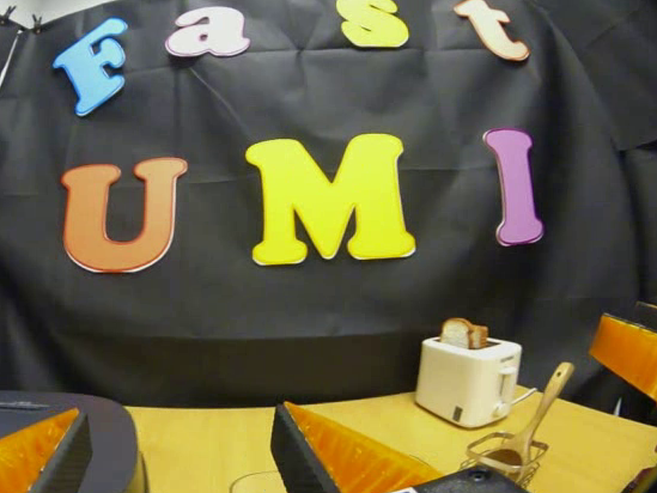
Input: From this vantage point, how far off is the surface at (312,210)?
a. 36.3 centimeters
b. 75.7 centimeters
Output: b
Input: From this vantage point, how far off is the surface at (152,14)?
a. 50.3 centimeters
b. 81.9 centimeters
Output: b
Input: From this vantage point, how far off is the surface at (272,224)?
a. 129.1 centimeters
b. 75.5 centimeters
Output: b
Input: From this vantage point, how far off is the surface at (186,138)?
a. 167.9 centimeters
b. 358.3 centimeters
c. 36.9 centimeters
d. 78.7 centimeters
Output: d
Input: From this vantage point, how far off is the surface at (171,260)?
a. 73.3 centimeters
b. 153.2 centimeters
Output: a
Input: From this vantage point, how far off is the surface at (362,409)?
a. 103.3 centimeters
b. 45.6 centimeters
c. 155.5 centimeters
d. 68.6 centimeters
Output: d
